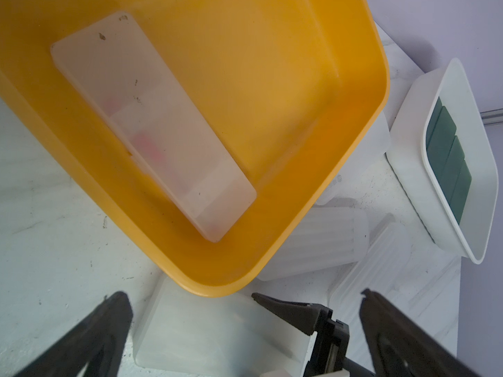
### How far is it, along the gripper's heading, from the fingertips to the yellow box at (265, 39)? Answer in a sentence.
In the pointing direction, the distance still to close between the jaws and the yellow box at (265, 39) is 27.3 cm.

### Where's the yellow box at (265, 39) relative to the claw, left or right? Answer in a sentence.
In the photo, the yellow box at (265, 39) is found to the right of the gripper.

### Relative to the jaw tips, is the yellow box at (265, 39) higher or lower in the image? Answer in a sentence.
The yellow box at (265, 39) is higher in the image.

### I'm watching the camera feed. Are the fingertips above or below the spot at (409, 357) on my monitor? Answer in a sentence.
In the photo, the fingertips are above the spot at (409, 357).

